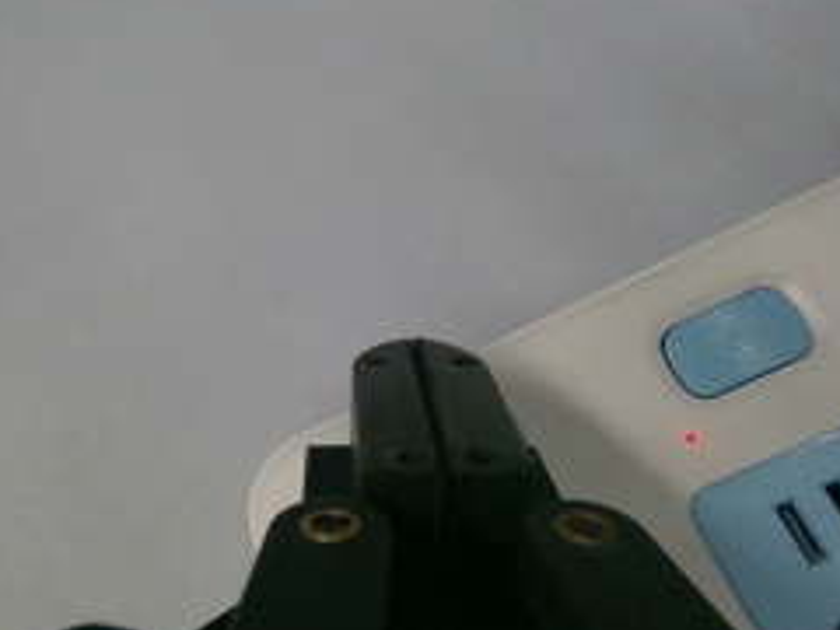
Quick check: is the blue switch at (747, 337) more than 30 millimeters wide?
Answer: No
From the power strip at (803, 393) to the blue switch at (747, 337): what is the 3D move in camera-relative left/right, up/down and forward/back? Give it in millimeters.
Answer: left: 5, up: 7, forward: 4
